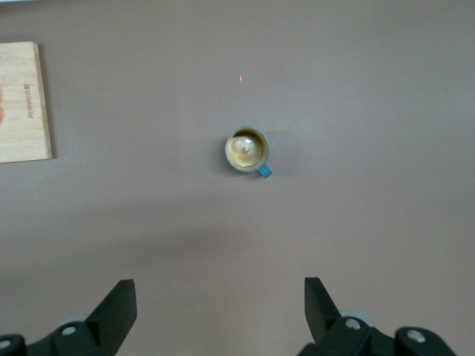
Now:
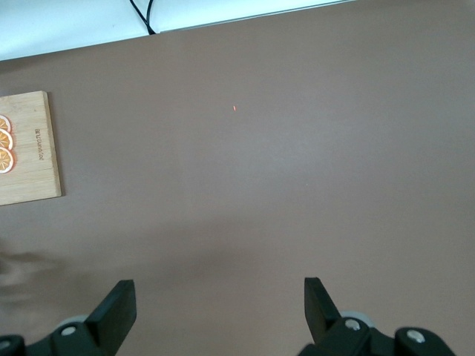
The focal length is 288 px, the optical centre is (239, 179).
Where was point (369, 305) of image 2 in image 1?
[359, 286]
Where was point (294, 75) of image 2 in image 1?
[305, 48]
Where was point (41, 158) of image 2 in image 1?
[31, 116]
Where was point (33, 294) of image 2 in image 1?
[20, 258]
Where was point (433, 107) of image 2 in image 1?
[442, 93]
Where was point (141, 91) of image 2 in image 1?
[142, 52]
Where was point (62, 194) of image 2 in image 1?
[53, 157]
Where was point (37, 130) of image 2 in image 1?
[26, 86]
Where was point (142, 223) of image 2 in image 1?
[137, 192]
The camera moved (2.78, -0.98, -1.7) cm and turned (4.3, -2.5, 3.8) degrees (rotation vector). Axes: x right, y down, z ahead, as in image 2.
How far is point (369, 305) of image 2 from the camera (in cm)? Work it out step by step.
Match in image 1: (359, 286)
Lens distortion: small
Corrected for the turn = (359, 286) rotated by (-4.3, 2.5, -3.8) degrees = (386, 305)
Parallax in x = 386 - 369 = 17 px
Pixels from centre = 386 - 239 = 147 px
Depth = (focal length * move right - pixels from centre * move ahead) / parallax = (288 * 2.78 - 147 * (-1.7)) / 17 = (800.64 - (-249.9)) / 17 = 1050.54 / 17 = 61.8 cm
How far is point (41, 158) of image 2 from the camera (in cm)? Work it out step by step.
Match in image 1: (31, 116)
Lens distortion: small
Corrected for the turn = (31, 116) rotated by (-4.3, 2.5, -3.8) degrees = (49, 153)
Parallax in x = 49 - 41 = 8 px, too small to triangulate
Estimated depth ~ 63.2 cm
